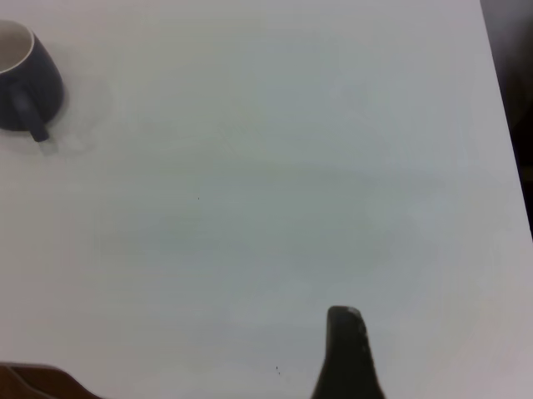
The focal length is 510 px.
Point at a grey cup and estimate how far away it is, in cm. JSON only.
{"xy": [27, 79], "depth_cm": 51.3}
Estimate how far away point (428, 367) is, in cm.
45.7
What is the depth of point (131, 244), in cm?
50.9
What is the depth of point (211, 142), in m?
0.570
